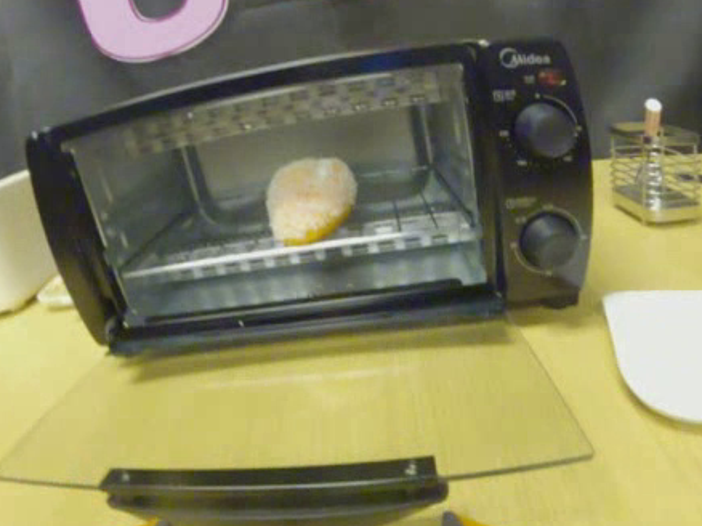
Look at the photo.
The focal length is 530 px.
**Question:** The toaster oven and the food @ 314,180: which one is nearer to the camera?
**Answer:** the food

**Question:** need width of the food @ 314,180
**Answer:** ~57 mm

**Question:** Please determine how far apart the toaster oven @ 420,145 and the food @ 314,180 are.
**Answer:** ~207 mm

